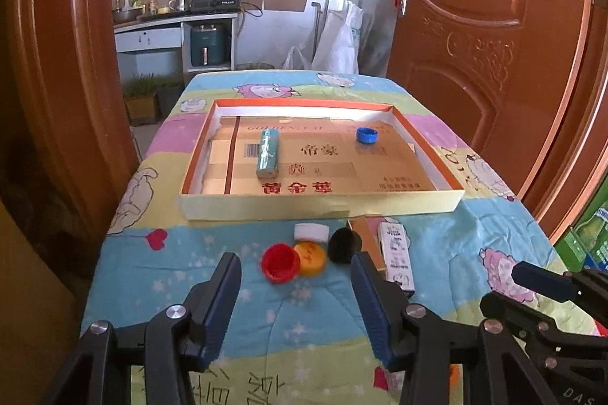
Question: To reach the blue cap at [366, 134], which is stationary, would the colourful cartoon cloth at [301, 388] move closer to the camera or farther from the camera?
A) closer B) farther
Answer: B) farther

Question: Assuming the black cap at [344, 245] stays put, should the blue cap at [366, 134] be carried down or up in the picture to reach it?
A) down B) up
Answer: A) down

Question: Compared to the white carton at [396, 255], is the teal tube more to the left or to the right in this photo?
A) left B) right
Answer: A) left

